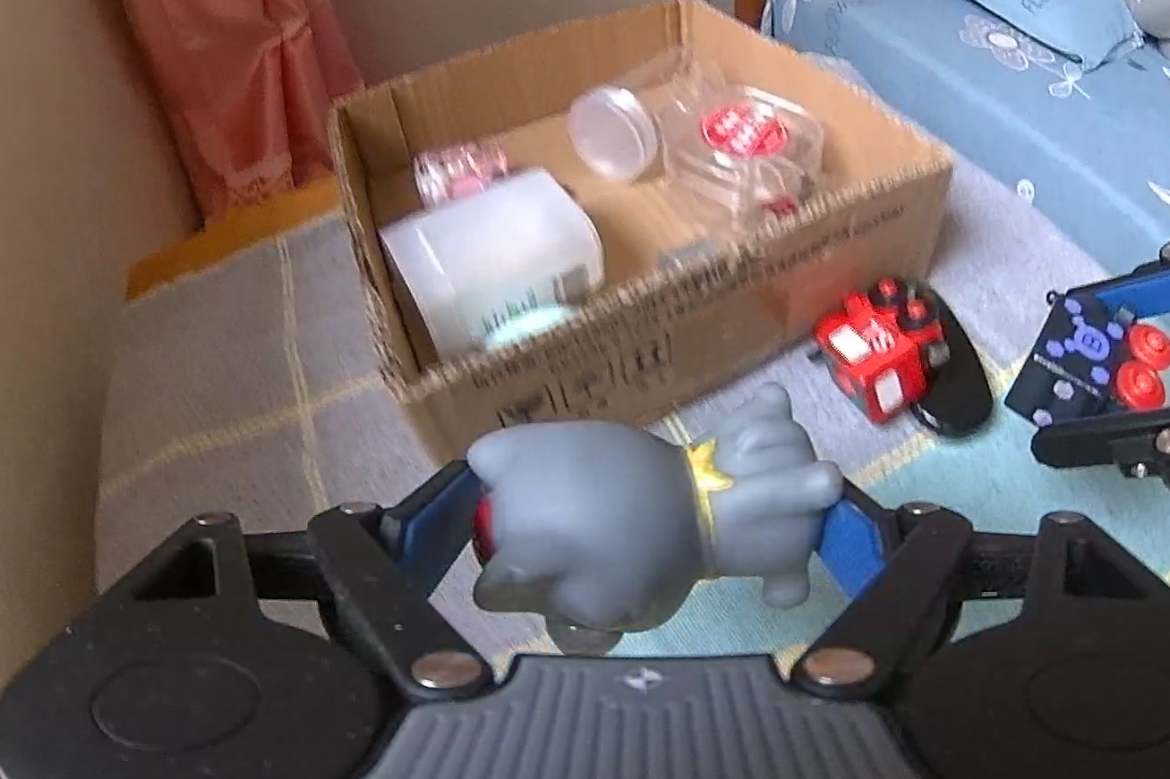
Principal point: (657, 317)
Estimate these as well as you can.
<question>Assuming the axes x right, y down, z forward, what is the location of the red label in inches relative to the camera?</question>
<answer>(1.9, -3.5, 12.7)</answer>
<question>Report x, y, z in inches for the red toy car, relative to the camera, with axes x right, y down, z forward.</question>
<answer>(3.6, 0.6, 10.1)</answer>
